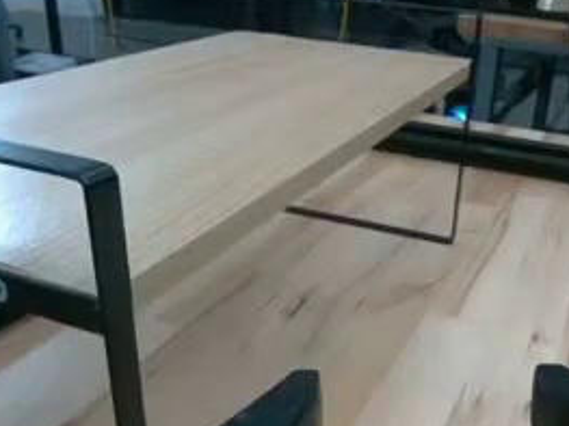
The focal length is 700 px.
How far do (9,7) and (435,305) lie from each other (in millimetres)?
4591

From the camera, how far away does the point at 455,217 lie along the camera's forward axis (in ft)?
2.042

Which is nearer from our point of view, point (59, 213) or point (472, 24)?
point (59, 213)

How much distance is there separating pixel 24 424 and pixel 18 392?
30mm

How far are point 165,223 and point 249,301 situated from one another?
0.844 ft

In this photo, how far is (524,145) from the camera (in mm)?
772

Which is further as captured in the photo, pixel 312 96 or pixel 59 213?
pixel 312 96

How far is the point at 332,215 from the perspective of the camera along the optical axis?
2.039 ft

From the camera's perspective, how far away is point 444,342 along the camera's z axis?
0.430 m

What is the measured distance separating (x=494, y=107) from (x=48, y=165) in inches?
87.07

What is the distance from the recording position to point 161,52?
487mm

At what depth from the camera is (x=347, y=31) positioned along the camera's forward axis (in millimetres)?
4697

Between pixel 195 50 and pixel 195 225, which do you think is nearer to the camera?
pixel 195 225

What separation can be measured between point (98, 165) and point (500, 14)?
2067 mm

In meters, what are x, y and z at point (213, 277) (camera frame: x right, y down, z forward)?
(-0.050, 0.047, 0.511)

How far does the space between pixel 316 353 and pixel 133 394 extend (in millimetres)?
234

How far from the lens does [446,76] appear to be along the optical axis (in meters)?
0.459

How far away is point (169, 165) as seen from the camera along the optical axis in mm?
281

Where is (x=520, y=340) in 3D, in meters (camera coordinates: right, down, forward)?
(0.152, 0.082, 0.432)

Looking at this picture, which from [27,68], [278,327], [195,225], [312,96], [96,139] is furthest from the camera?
[27,68]

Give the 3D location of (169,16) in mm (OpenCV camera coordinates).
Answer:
(-768, -1343, 5083)

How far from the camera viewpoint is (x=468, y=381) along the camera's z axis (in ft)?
1.287

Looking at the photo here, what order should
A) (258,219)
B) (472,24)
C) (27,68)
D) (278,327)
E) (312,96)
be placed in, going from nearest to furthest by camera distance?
(258,219)
(312,96)
(278,327)
(472,24)
(27,68)
